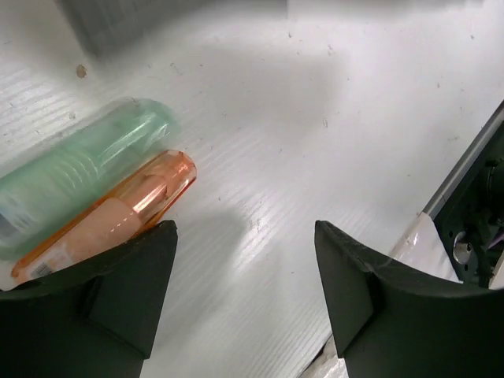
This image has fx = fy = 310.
If this photo were cropped to just its left half, would most of the green highlighter near (87,157) survive the crop? Yes.
Was the camera aimed too far left to have the orange highlighter near (118,213) centred? No.
